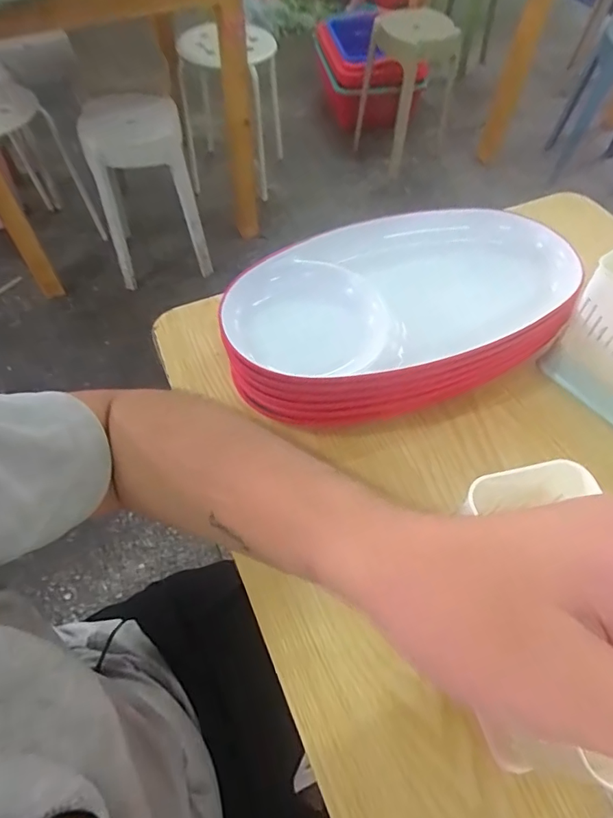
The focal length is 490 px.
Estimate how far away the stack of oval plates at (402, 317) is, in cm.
44.8
